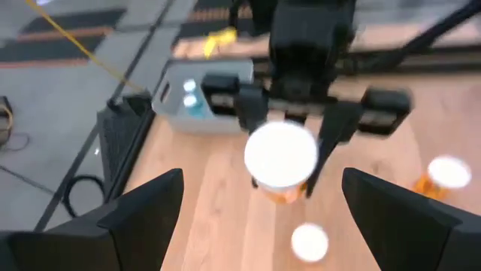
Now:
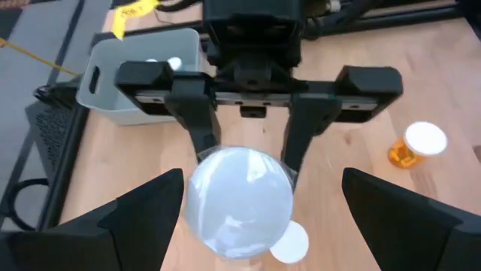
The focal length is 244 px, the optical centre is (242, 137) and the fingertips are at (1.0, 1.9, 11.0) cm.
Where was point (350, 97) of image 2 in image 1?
[370, 110]
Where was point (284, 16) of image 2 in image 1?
[322, 45]
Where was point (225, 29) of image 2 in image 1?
[282, 53]
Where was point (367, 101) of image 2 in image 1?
[384, 115]
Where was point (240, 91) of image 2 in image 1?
[287, 98]
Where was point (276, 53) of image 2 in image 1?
[314, 73]
